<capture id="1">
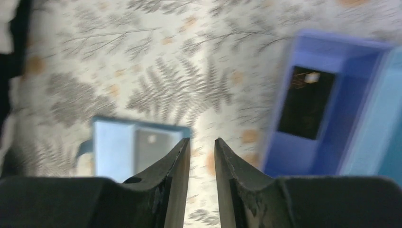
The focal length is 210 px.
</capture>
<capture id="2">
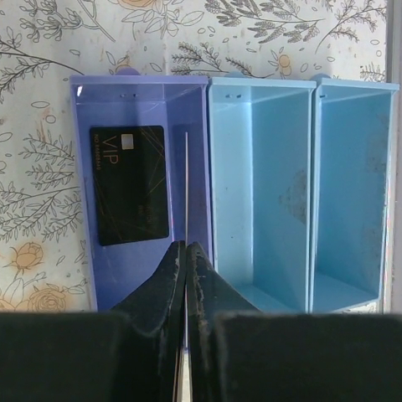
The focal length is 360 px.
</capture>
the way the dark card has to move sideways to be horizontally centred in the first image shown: left.
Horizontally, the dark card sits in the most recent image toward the left.
